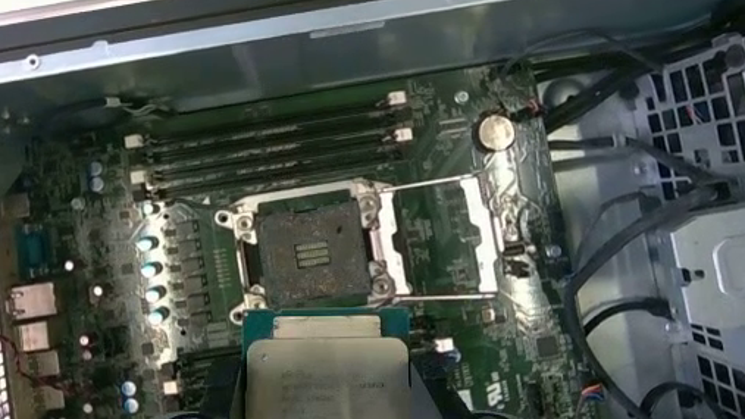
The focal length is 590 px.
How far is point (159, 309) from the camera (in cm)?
32.5
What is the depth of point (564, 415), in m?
0.32
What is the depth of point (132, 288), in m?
0.33
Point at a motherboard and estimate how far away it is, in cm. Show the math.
Pixel: (403, 191)
Opposite edges: (12, 313), (564, 249)
Apparent size = √((564 − 12)² + (313 − 249)²) = 556 px
Actual size ≈ 30.0 cm
Depth = focal length × actual size / apparent size = 590 × 30.0 / 556 = 31.8 cm
